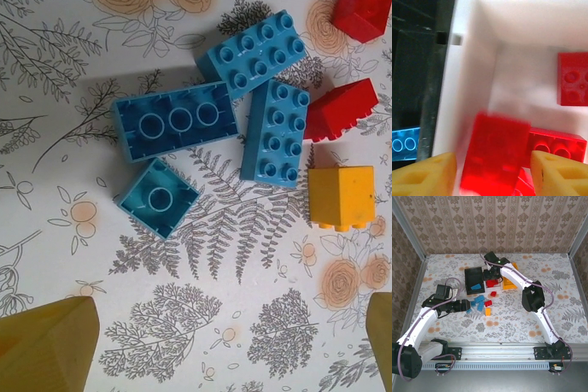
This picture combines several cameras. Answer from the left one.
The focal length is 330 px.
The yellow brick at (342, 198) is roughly 4.4cm across.
